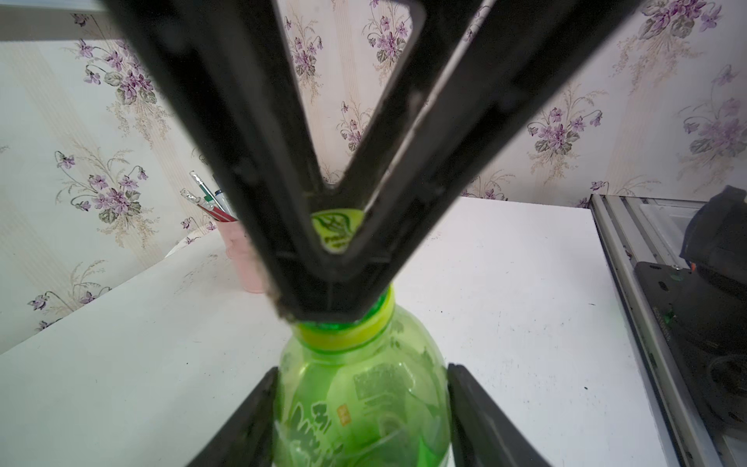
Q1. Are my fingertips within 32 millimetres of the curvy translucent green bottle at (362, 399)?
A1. Yes

